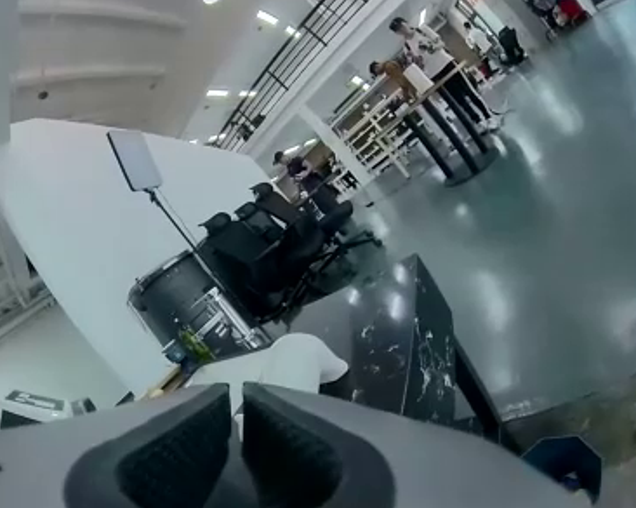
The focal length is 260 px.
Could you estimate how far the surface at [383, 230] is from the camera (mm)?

The depth is 2765 millimetres.

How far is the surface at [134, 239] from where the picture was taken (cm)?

Roughly 172.3 centimetres from the viewpoint.

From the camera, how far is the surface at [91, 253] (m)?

The depth is 1.344 metres.

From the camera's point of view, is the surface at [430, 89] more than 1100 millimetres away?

Yes.

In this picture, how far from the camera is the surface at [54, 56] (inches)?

The camera is 108.2 inches from the surface at [54, 56].

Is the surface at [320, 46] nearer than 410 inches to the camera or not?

Yes.

